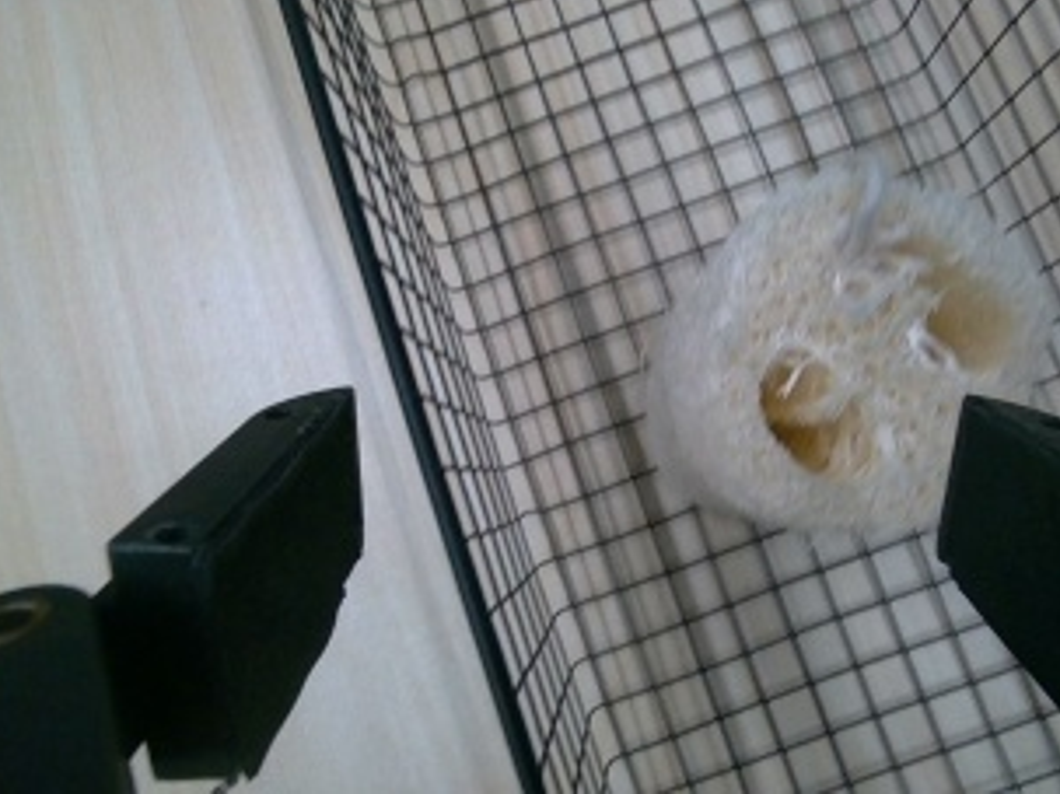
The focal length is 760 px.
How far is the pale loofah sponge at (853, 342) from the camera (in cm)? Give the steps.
Actual size ≈ 6.3 cm
Edges: (731, 511), (958, 200)
Size in pixels = √((958 - 731)² + (511 - 200)²) = 385 px
Depth = focal length × actual size / size in pixels = 760 × 6.3 / 385 = 12.4 cm
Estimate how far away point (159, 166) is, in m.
0.228
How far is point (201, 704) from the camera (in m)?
0.065
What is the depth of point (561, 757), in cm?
19.9
